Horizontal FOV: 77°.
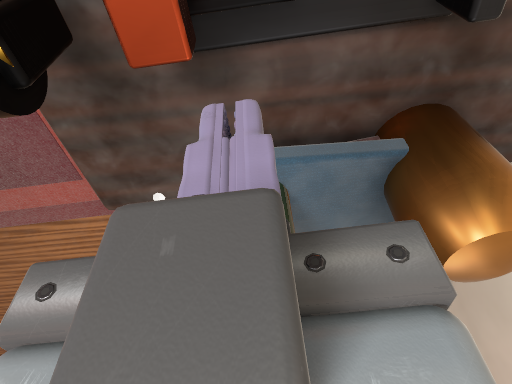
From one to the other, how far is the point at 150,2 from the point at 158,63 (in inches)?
1.95

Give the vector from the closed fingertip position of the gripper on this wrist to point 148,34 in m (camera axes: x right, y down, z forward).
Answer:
(-0.082, -0.103, 0.119)

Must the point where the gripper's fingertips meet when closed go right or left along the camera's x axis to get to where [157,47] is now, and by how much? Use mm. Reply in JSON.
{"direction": "left", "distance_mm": 76}

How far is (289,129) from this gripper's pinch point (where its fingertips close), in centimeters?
32.4

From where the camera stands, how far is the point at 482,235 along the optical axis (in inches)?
12.58

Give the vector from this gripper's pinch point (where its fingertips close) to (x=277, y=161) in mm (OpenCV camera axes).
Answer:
(38, -8, 254)

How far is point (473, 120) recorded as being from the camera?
0.472m

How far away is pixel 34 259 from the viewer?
205.5 cm

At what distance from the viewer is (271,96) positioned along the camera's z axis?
42.9 centimetres

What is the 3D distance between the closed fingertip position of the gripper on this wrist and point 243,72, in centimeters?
27.6

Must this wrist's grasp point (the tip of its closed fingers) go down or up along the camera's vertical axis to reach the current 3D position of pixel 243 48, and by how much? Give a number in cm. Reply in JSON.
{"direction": "up", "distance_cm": 14.1}

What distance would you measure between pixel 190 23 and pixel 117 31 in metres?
0.067

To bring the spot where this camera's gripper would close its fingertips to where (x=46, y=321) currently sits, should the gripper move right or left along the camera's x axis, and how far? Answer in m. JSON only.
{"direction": "left", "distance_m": 0.034}

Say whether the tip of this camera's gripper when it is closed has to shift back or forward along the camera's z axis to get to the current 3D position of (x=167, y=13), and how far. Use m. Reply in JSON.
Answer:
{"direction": "forward", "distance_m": 0.108}

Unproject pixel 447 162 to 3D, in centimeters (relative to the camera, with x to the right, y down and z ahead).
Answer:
(21.8, -3.4, 36.4)

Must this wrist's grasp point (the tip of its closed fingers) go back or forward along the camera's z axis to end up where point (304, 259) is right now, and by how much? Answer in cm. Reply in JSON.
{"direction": "back", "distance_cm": 8.4}

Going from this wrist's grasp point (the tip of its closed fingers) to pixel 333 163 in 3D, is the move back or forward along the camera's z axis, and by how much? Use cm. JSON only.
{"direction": "forward", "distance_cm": 25.7}

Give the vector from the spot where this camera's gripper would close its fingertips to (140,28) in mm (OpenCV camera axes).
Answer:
(-87, -107, 115)

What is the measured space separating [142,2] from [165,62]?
0.049 m

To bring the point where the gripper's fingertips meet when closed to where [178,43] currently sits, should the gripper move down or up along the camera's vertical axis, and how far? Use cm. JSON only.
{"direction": "up", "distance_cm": 9.9}
